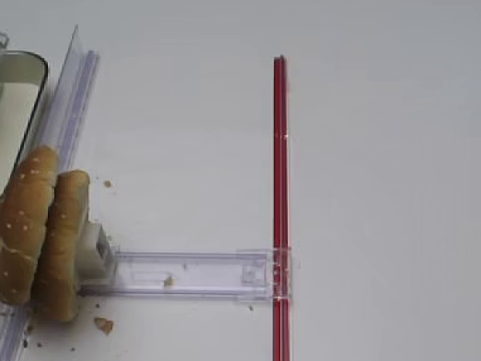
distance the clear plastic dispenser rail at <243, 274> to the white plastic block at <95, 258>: 9.5 cm
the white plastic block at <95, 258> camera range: 37.1 cm
